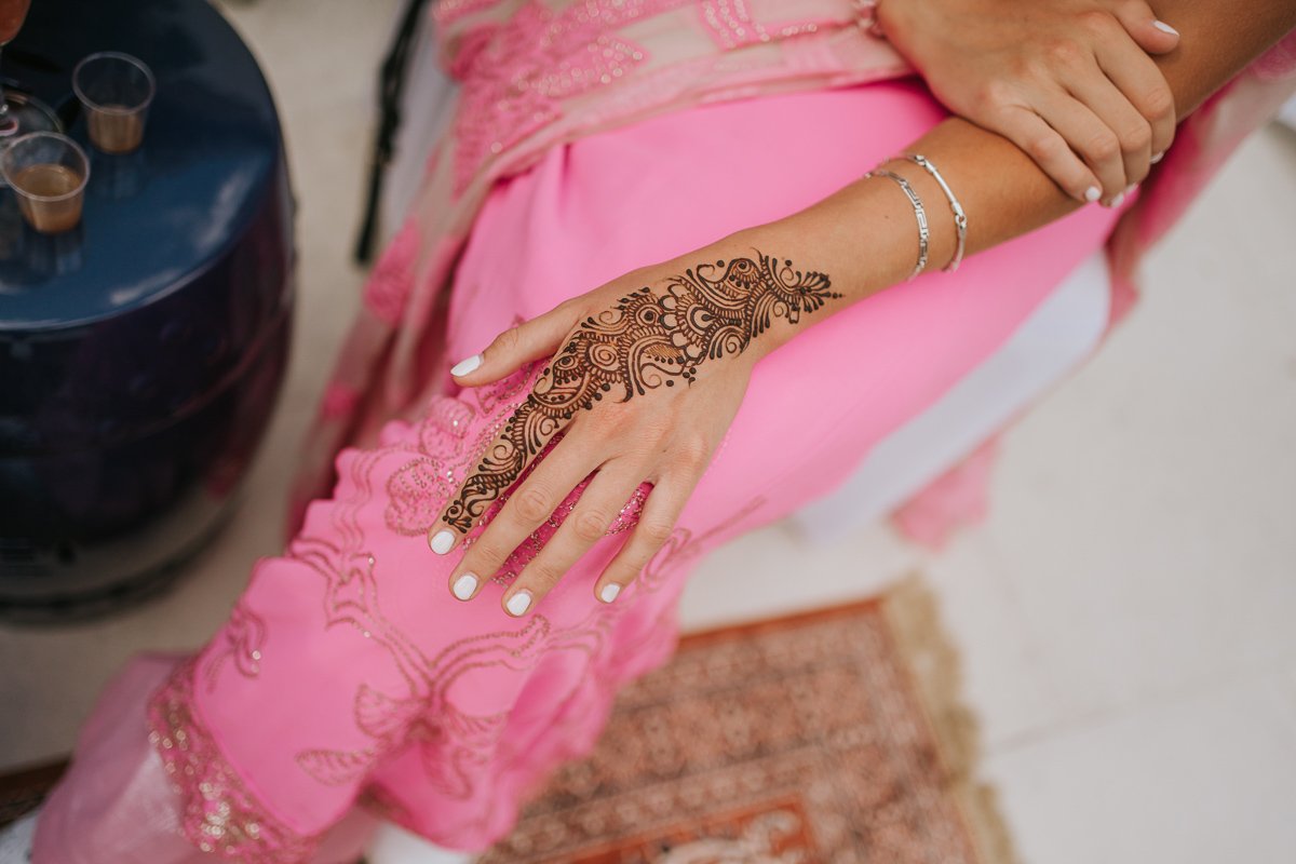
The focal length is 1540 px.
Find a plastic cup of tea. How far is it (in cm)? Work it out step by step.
Pixel: (115, 98)
Edges: (108, 51), (122, 151)
Apparent span = √((122 - 108)² + (151 - 51)²) = 101 px
Actual span ≈ 4.6 cm
Depth = focal length · actual span / apparent span = 1540 · 4.6 / 101 = 70.1 cm
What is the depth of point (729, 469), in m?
0.70
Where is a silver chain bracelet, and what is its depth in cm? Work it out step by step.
Pixel: (953, 207)
Edges: (925, 156), (961, 259)
Apparent span = √((961 - 925)² + (259 - 156)²) = 109 px
Actual span ≈ 5.4 cm
Depth = focal length · actual span / apparent span = 1540 · 5.4 / 109 = 76.3 cm
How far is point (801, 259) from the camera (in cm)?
71.1
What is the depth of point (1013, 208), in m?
0.76
